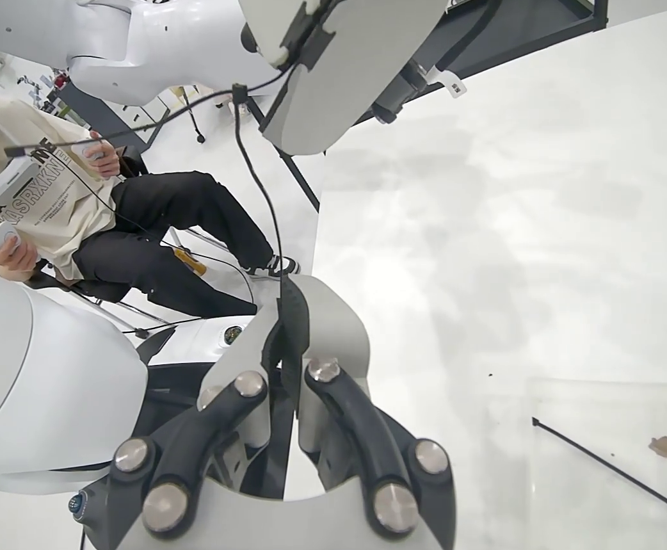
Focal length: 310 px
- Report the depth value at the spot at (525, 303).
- Approximately 10 inches.
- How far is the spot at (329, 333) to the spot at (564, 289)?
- Approximately 9 inches.
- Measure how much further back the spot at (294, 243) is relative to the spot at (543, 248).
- Approximately 32 inches.
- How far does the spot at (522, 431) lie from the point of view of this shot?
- Approximately 8 inches.
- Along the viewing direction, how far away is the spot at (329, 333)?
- Approximately 3 inches.
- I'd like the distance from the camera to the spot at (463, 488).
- Approximately 8 inches.
